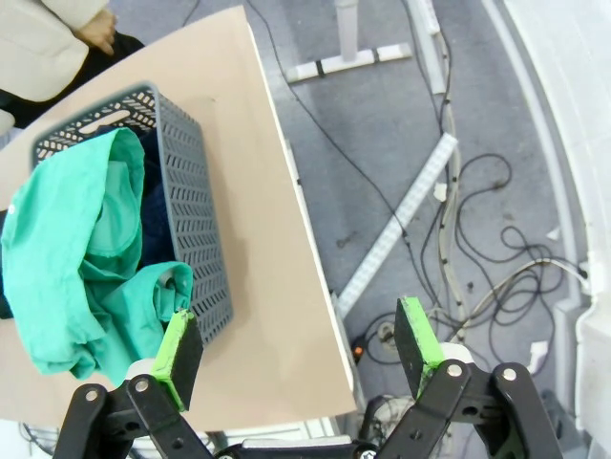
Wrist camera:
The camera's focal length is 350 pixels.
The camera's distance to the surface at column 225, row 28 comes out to 42.3 cm.
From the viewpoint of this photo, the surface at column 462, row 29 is 117.1 cm away.
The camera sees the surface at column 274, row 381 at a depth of 43.8 cm.
